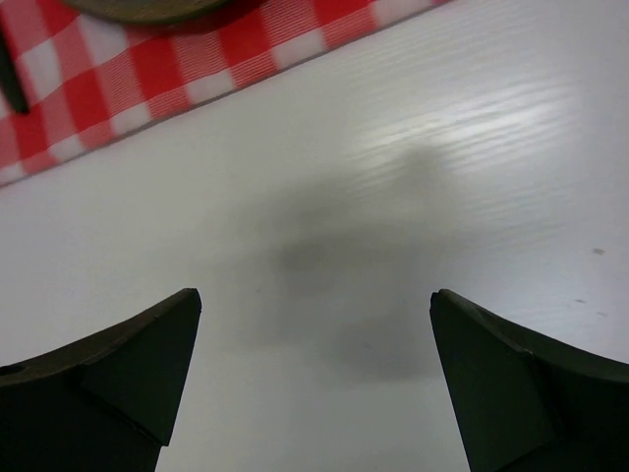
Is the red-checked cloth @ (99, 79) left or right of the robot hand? left
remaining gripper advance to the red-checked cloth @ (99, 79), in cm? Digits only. 15.6
